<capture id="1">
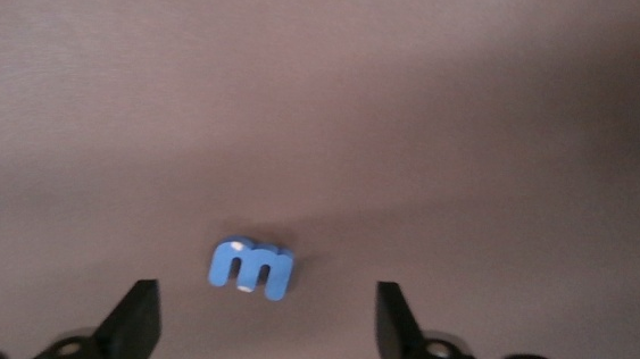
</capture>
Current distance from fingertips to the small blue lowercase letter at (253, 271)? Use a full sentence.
The gap from the gripper tips to the small blue lowercase letter at (253, 271) is around 0.039 m.
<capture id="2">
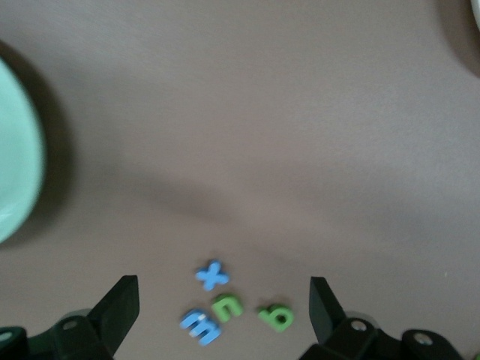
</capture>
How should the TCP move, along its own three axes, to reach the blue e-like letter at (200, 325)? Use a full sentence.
The end effector reaches the blue e-like letter at (200, 325) with its fingertips after moving 0.031 m left, 0.090 m down and 0.116 m forward.
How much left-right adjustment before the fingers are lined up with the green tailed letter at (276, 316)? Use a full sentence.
The left-right offset of the green tailed letter at (276, 316) with respect to the end effector is 0.044 m right.
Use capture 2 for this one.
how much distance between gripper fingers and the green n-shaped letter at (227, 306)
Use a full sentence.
The green n-shaped letter at (227, 306) is located 0.139 m from the end effector's fingertips.
